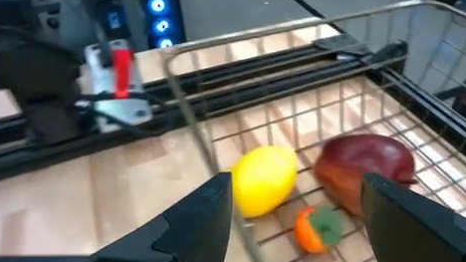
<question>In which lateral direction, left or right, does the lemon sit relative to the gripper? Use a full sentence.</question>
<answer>The side of the gripper that the lemon is on is the left.</answer>
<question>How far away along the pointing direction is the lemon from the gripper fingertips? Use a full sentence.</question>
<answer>Looking down the gripper's axis, the fingertips are behind the lemon by 13.5cm.</answer>
